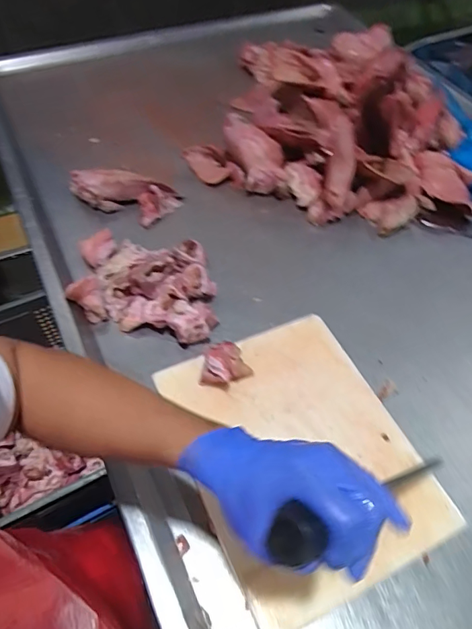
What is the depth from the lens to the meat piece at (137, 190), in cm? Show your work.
Edge pixels: (70, 173), (173, 212)
Physical span across the view ≈ 22.0 cm
Span in the image = √((173 − 70)² + (212 − 173)²) = 110 px
Focal length ≈ 460 px
Depth = focal length × physical span / span in the image = 460 × 22.0 / 110 = 92.0 cm
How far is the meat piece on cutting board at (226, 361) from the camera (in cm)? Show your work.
Edge pixels: (201, 372), (253, 372)
Physical span across the view ≈ 7.8 cm
Span in the image = 253 − 201 = 52 px
Depth = focal length × physical span / span in the image = 460 × 7.8 / 52 = 69.0 cm
